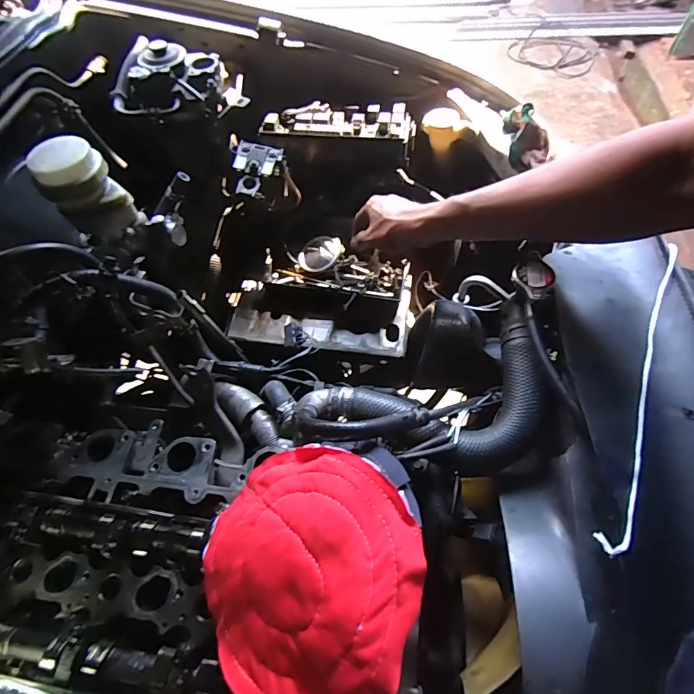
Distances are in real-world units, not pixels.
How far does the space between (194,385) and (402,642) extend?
1.315 ft

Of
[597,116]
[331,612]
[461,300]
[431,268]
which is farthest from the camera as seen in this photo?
[597,116]

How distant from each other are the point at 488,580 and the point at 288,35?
2.541 ft

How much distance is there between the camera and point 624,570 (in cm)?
32.9

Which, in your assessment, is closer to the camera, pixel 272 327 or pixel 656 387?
pixel 656 387

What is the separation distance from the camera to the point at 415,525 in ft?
1.019

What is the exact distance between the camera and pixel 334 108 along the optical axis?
0.652 m

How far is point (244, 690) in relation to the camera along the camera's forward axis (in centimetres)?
30.5

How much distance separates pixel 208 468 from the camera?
455mm

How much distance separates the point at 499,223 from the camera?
45.5 centimetres

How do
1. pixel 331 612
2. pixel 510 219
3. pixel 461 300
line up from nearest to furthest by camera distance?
pixel 331 612, pixel 510 219, pixel 461 300

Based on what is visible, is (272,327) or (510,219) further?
(272,327)

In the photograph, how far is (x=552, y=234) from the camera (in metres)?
0.438

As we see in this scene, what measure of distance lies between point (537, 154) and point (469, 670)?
0.601 metres

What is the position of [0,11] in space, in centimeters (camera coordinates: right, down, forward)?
(-50.3, -48.6, 61.8)

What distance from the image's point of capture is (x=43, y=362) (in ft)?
1.415

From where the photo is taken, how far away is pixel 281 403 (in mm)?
501

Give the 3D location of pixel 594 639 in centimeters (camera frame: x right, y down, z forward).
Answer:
(17.8, 21.1, 30.7)

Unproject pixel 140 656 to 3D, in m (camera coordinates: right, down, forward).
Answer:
(-0.182, 0.271, 0.366)

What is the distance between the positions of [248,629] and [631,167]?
1.552ft

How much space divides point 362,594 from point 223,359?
372 millimetres

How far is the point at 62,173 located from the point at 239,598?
0.491m

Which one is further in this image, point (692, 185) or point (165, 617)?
point (165, 617)
